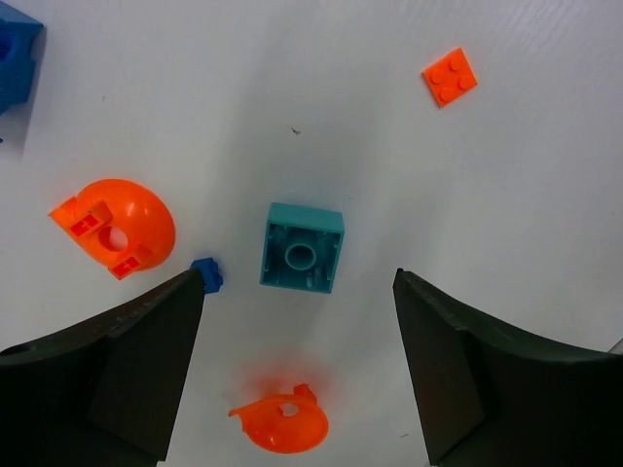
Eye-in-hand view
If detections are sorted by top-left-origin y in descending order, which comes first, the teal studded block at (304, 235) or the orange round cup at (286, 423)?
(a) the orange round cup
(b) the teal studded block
(a)
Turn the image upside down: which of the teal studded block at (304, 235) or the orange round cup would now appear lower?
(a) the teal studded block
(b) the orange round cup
(a)
